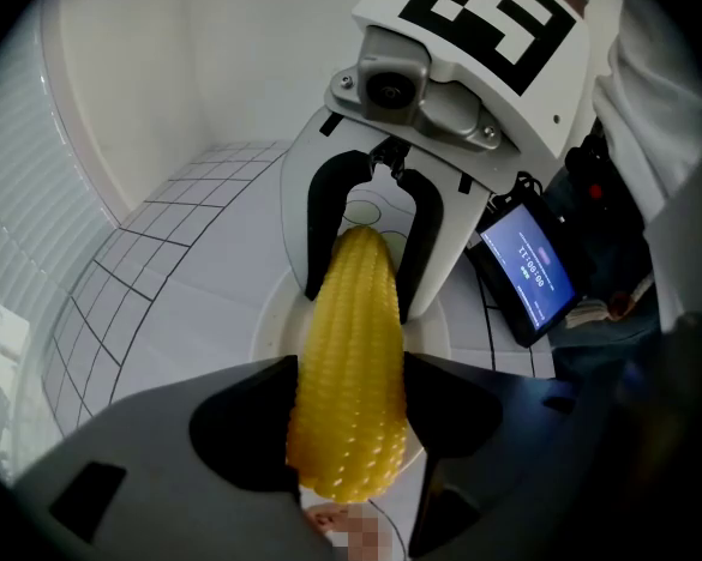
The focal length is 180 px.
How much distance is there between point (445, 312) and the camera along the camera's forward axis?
0.135 metres

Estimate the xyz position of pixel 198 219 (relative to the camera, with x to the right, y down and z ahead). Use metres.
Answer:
(-0.181, -0.070, 0.168)

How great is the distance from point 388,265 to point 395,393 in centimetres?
7.1

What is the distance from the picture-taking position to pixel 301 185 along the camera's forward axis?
0.082m

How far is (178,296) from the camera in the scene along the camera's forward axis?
0.119 m

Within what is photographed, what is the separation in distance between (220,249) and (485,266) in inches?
10.26

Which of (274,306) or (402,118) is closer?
(402,118)

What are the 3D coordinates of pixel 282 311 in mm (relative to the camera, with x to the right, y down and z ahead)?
(-44, 20, 111)

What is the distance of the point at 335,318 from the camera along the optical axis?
0.085 metres

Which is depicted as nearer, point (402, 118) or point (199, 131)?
point (402, 118)

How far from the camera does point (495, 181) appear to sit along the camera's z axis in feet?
0.216

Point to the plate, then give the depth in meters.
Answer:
(267,315), 0.108 meters

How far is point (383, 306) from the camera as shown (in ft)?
0.325

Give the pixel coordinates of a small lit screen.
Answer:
(532, 264)

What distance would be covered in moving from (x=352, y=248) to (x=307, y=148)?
6.5 cm

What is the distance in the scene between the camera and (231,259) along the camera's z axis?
14.4 cm

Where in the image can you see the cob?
(348, 360)

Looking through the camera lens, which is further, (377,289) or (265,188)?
(265,188)

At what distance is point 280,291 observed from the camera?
119 millimetres

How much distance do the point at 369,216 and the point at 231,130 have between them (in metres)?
0.408
